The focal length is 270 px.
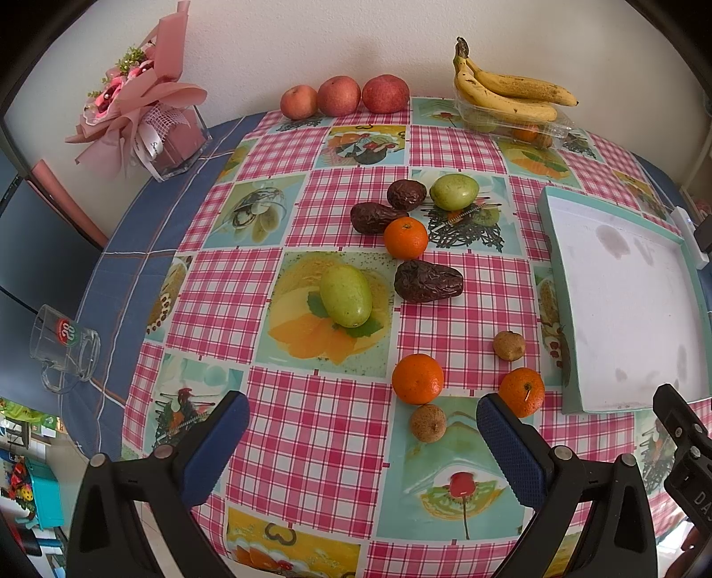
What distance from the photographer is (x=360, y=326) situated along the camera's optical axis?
0.685 feet

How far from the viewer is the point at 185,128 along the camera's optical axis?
32.6 cm

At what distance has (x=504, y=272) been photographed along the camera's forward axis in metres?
0.209

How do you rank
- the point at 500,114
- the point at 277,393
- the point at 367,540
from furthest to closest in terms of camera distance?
the point at 500,114
the point at 277,393
the point at 367,540

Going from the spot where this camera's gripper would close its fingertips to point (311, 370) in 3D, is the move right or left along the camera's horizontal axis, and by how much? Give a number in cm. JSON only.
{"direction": "left", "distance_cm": 3.6}

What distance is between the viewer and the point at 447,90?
0.335 meters

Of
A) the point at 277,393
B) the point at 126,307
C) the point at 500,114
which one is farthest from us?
the point at 126,307

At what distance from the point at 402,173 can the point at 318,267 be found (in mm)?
144

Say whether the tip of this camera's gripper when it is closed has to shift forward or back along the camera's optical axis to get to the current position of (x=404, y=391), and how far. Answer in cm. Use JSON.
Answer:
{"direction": "forward", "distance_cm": 3.2}

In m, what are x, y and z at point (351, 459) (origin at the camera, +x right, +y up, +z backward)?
(-0.006, -0.100, -0.168)

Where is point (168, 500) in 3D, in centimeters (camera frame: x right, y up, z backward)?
(-4.7, -4.6, -4.2)

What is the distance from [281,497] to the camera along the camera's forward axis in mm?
159

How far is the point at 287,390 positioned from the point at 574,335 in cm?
21.6

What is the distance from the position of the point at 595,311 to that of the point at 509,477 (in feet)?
0.661

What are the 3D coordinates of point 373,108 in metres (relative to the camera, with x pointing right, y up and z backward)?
(0.019, 0.312, -0.332)

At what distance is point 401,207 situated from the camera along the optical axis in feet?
0.770

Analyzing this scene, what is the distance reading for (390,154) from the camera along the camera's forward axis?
0.935 feet

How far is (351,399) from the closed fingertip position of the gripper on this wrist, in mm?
62

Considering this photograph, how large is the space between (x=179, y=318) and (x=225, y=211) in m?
0.142

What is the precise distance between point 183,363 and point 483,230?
0.310 m

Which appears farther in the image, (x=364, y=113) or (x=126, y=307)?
(x=364, y=113)

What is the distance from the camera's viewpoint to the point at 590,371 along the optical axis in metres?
0.161

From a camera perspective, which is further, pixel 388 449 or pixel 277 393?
pixel 277 393

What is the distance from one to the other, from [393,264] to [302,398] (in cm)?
13.0

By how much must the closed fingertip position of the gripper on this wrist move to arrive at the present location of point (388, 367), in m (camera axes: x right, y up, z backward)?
(0.020, -0.005, -0.062)

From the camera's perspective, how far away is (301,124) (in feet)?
1.165
